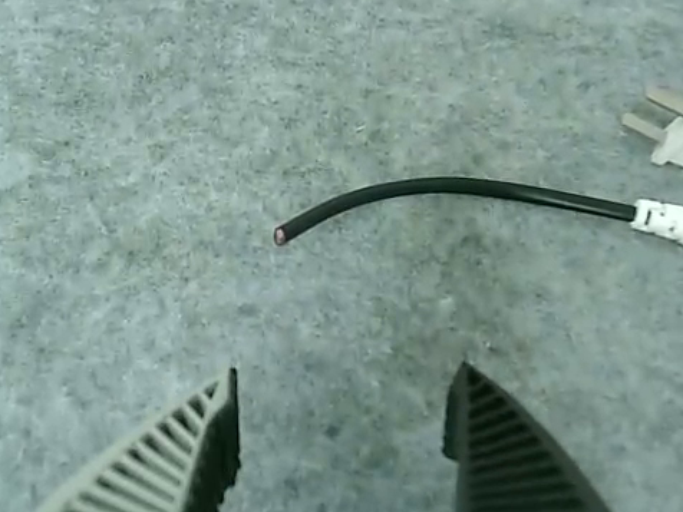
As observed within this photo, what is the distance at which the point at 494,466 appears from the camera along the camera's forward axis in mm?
101

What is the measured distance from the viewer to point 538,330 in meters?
0.193

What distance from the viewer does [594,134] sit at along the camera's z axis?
0.746 ft

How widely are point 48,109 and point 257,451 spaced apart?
132 mm

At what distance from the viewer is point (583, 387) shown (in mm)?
187

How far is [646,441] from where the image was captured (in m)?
0.182

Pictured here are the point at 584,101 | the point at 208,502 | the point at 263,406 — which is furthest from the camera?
the point at 584,101

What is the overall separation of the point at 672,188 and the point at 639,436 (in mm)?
85

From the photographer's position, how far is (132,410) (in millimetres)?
171

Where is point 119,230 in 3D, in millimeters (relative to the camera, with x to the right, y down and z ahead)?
(-68, -8, 195)

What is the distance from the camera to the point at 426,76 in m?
0.232

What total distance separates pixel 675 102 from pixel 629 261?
5.4 cm

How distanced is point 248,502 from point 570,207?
0.434 feet

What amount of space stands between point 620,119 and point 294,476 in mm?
163

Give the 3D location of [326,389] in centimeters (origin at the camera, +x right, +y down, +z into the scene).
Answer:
(-0.4, 3.7, 17.9)

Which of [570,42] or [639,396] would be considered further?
[570,42]

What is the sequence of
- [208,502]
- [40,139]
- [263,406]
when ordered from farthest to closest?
1. [40,139]
2. [263,406]
3. [208,502]

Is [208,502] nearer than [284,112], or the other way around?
[208,502]

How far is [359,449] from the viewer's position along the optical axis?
0.173m

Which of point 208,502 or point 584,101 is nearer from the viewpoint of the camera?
point 208,502

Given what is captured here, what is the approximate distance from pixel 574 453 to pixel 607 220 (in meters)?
0.076

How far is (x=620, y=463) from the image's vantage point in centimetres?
17.9

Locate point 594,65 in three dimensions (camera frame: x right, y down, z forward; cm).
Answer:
(9.0, -6.8, 24.1)
